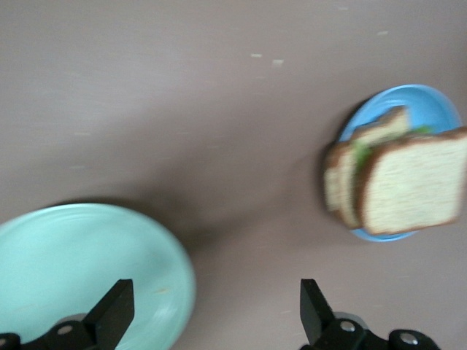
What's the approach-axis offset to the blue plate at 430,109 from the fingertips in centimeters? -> 21.4
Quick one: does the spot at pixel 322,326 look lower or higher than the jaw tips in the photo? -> lower
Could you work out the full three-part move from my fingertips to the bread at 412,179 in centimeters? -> right 19.6 / up 5.0 / forward 13.7
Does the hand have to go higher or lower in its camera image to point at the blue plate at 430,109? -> up
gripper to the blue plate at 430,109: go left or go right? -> right
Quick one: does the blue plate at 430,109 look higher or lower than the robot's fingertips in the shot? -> higher
